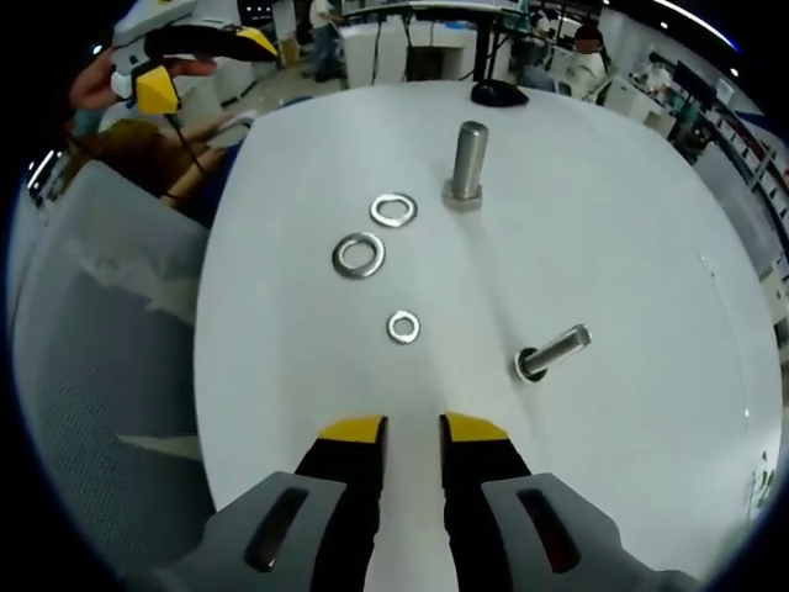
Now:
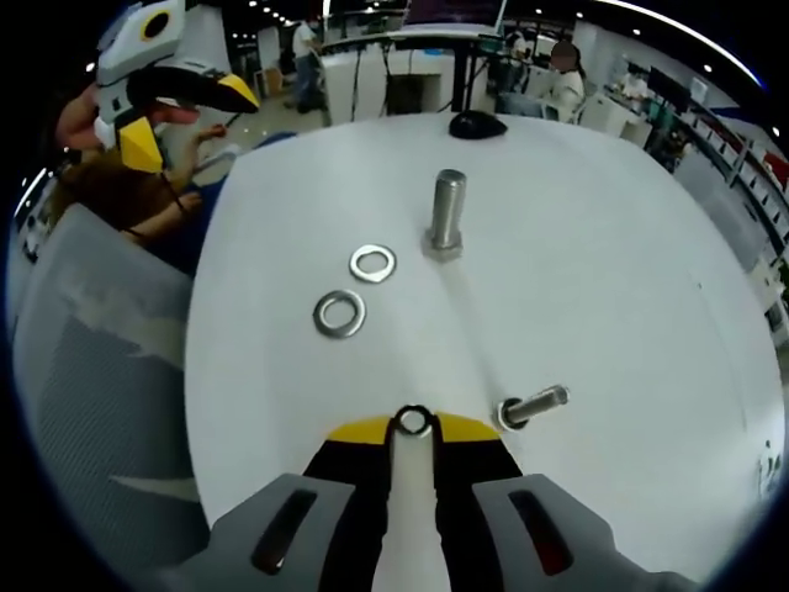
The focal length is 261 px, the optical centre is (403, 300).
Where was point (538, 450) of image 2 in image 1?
[550, 406]
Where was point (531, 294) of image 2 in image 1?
[549, 250]
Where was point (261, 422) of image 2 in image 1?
[271, 362]
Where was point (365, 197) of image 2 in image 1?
[386, 151]
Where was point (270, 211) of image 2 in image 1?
[290, 163]
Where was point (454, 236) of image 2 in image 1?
[474, 187]
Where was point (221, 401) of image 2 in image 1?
[231, 343]
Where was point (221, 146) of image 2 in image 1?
[238, 111]
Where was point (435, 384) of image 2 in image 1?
[451, 327]
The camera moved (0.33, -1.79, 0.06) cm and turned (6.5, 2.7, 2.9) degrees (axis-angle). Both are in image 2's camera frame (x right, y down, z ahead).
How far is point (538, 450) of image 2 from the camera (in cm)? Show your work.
In image 1: (550, 406)
Lens distortion: too large to triangulate
Depth ≈ 12.2 cm
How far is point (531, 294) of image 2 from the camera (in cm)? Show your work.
In image 1: (549, 250)
Lens distortion: too large to triangulate
Depth ≈ 18.1 cm
